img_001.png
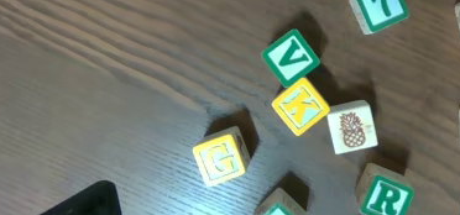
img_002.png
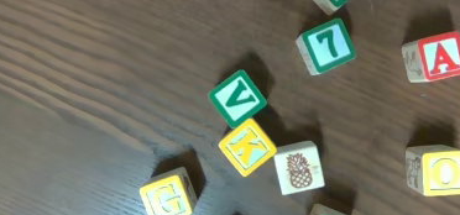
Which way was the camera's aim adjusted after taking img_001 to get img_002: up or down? Up.
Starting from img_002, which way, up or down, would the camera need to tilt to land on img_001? Down.
